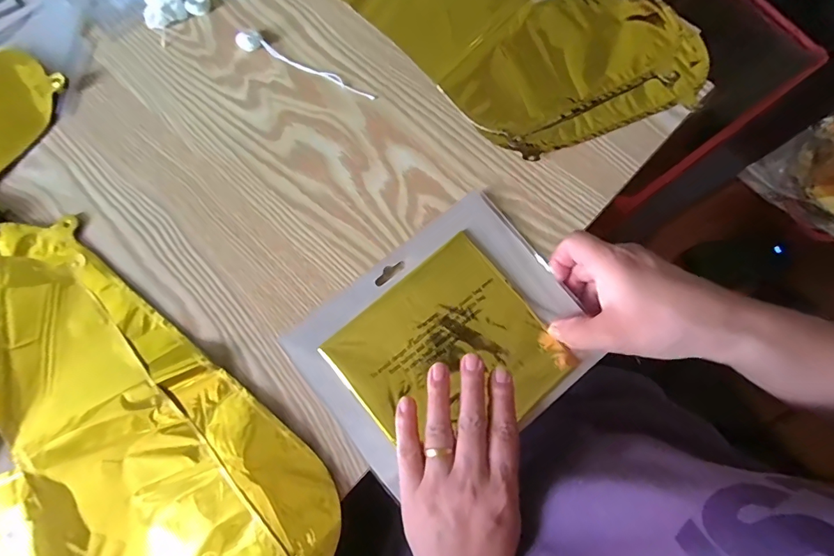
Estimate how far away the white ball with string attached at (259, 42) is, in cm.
38.9
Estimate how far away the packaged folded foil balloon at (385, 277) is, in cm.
32.9
